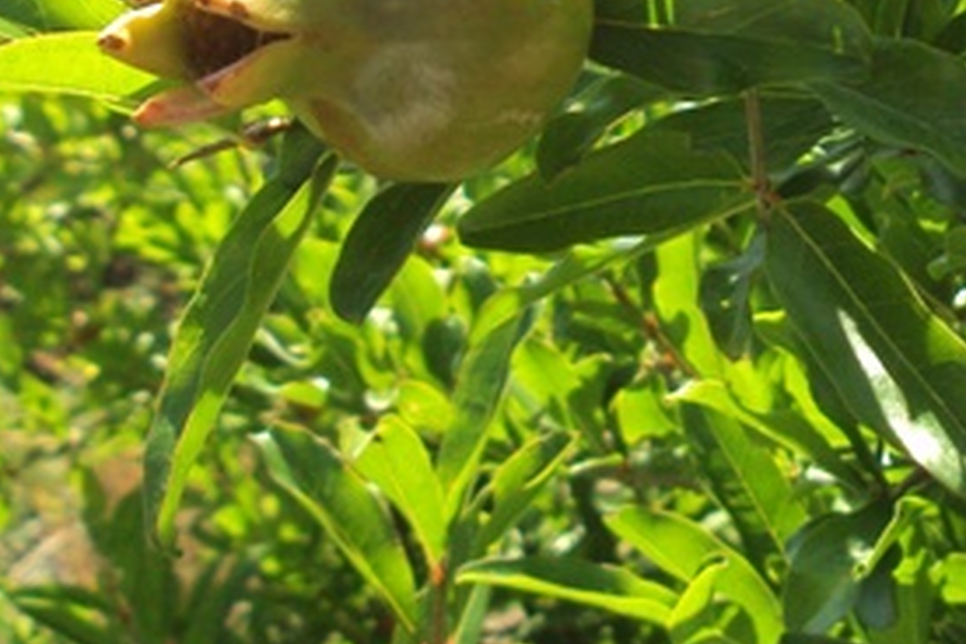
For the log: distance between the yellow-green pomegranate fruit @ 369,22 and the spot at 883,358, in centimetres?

Estimated: 10.3cm.

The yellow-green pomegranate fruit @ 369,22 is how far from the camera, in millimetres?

Its depth is about 423mm.

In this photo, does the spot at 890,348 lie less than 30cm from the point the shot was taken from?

no

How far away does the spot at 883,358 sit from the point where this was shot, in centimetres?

About 47.6cm from the camera.

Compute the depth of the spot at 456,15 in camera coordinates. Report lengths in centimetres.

Its depth is about 42.2cm.

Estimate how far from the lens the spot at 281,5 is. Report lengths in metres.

The depth is 0.420m.

